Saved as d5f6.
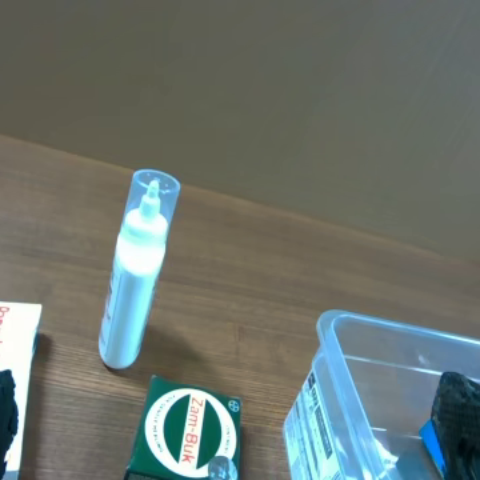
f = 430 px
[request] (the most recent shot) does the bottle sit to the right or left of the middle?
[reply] Left.
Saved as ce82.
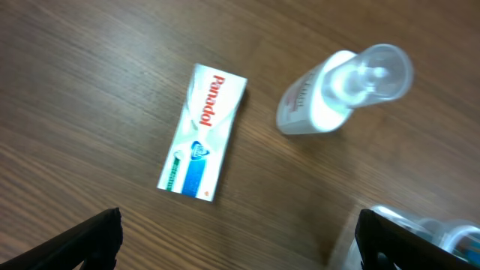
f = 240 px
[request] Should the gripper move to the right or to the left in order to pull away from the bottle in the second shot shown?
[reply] Left.
